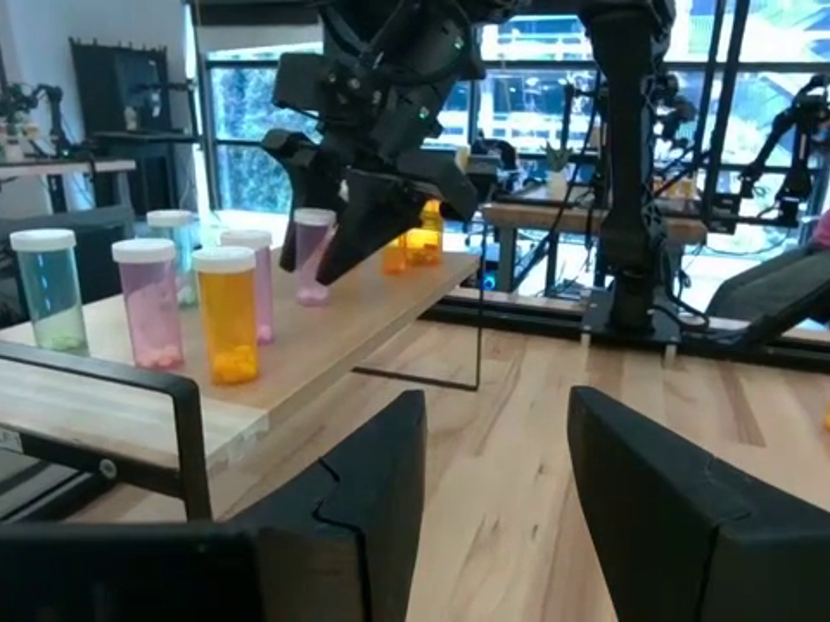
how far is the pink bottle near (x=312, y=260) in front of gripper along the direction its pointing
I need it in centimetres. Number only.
27.0
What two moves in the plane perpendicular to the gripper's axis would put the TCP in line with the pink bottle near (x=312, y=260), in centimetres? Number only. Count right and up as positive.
[-10.0, -3.8]
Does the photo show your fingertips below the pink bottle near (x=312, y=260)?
yes
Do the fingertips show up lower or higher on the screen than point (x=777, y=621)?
higher
